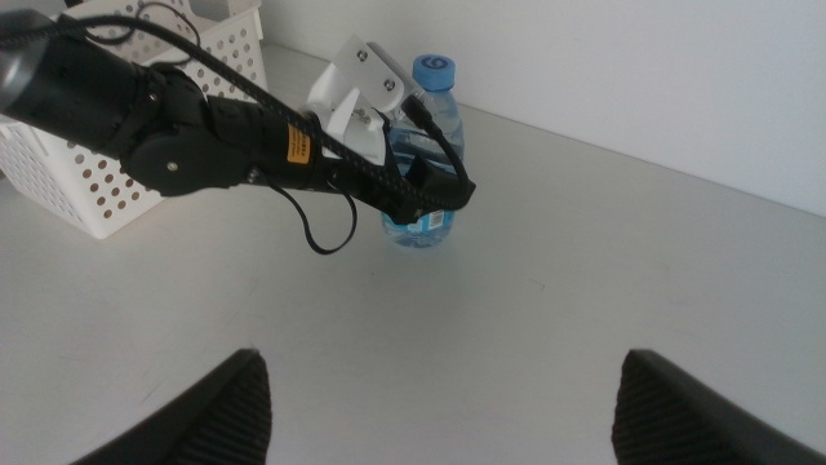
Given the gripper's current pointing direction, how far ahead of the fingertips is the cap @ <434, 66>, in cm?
approx. 34.4 cm
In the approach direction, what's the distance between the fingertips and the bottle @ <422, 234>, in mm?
approx. 373 mm
